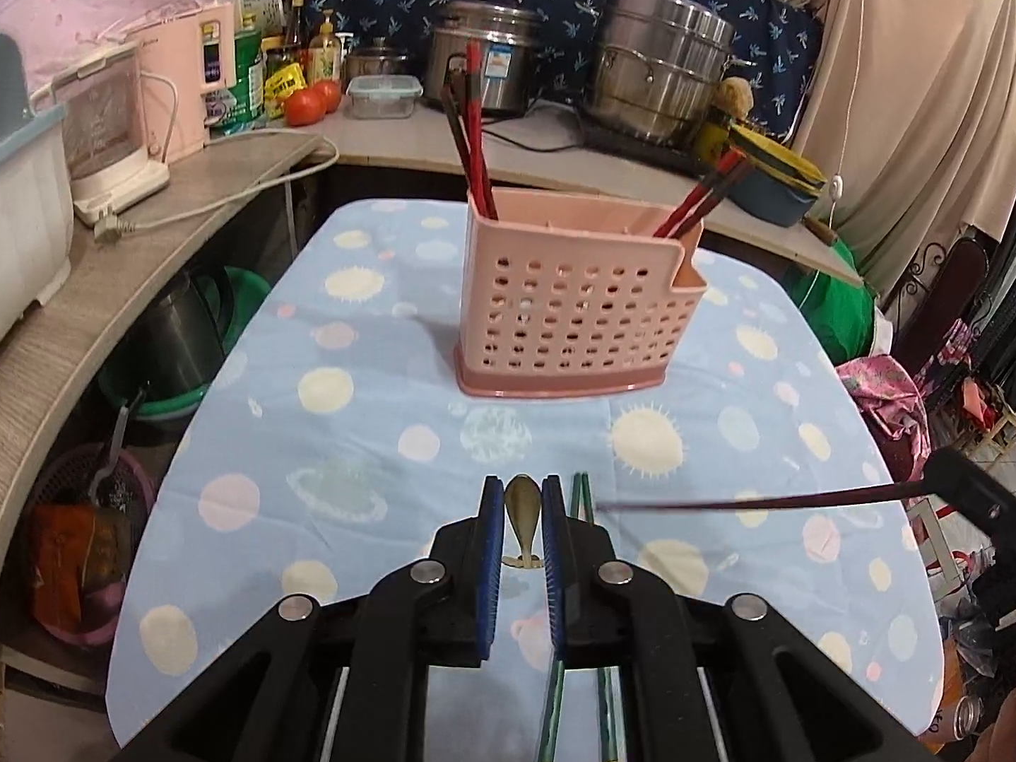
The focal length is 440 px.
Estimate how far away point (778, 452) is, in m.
0.346
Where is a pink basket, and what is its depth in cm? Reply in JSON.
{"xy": [577, 303], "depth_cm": 29.4}
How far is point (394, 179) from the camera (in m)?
0.641
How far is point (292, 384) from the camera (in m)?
0.311
